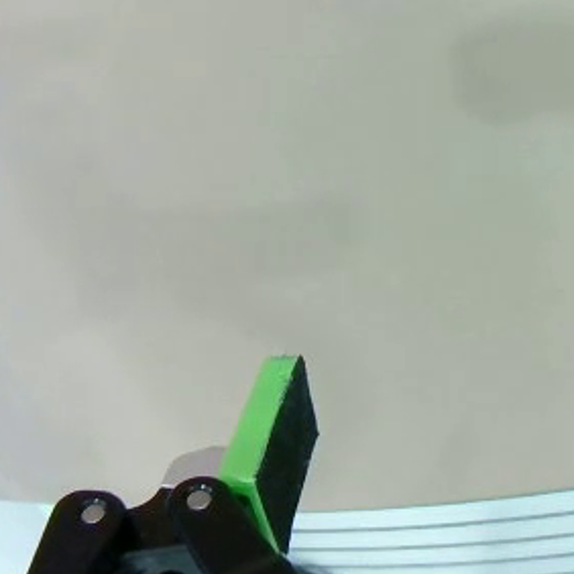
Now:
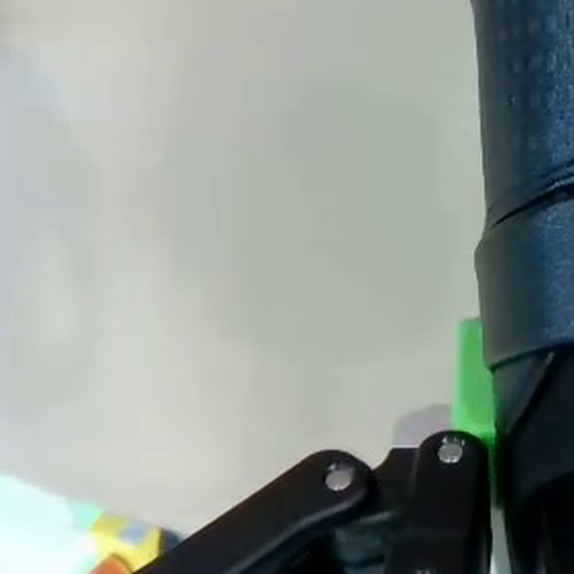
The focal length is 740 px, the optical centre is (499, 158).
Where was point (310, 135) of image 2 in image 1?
[146, 80]
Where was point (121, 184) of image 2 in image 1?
[8, 189]
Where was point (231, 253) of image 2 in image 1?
[121, 225]
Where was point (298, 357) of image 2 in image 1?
[219, 311]
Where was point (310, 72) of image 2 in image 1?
[124, 15]
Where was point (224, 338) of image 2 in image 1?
[149, 312]
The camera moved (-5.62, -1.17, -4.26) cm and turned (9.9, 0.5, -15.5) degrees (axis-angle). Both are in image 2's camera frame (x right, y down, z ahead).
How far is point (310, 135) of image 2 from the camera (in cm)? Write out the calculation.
In image 1: (146, 80)
Lens distortion: too large to triangulate
Depth by eye ~ 33.2 cm
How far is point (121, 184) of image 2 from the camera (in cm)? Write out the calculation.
In image 1: (8, 189)
Lens distortion: too large to triangulate
Depth by eye ~ 36.4 cm
